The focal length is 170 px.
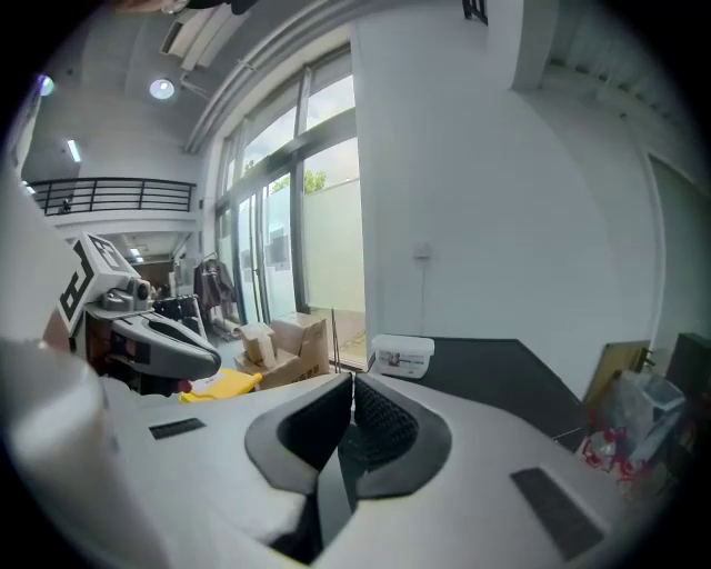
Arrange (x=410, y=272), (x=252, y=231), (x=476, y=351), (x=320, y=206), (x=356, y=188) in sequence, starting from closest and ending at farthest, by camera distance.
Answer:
(x=476, y=351) → (x=410, y=272) → (x=356, y=188) → (x=320, y=206) → (x=252, y=231)

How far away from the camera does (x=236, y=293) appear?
262.5cm

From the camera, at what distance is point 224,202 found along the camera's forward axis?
2.614m

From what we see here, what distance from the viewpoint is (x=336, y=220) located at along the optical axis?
1587mm

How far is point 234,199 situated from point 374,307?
10.222 feet

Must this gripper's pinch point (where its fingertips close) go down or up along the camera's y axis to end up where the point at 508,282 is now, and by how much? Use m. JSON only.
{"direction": "up", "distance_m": 0.079}

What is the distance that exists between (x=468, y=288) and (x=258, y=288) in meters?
2.533

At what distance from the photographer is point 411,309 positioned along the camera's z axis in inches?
40.51

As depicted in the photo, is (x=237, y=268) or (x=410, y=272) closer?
(x=410, y=272)

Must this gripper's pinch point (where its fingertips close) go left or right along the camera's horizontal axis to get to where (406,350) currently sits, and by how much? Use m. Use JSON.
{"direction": "right", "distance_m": 0.138}

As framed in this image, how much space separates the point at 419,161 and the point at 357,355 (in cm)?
177.9

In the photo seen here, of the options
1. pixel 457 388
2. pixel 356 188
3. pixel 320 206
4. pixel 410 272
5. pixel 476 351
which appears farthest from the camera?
pixel 320 206

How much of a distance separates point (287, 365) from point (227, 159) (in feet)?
14.623

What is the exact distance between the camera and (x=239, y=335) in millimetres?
2554

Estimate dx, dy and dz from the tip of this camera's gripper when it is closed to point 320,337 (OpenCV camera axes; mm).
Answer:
(-324, 418, 1429)

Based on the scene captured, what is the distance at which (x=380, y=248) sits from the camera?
3.515 ft

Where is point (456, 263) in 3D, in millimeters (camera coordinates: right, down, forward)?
(573, -134, 876)

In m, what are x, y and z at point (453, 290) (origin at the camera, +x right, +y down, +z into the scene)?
(0.570, 0.019, 0.898)

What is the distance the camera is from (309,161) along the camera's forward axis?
5.534 feet

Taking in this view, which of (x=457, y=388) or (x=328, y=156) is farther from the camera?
(x=328, y=156)

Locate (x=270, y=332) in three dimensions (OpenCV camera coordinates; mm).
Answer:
(-668, 357, 1220)

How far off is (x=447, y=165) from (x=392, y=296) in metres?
0.889

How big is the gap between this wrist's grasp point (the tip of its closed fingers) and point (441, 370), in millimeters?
473

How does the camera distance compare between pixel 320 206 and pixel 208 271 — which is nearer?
pixel 320 206

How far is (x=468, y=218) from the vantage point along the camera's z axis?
80.8 cm

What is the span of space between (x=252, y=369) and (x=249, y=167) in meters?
2.876

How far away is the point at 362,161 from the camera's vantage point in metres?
1.032
